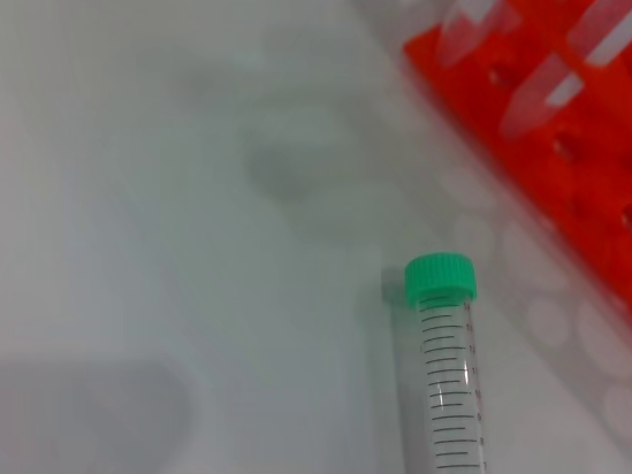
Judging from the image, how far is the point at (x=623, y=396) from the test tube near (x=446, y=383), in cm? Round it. 7 cm
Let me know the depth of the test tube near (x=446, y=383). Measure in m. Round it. 0.20 m
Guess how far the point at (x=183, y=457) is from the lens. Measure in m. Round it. 0.17 m
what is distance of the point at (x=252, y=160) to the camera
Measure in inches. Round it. 8 in
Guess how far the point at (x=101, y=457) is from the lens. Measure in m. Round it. 0.16 m
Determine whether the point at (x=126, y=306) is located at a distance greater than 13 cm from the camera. Yes
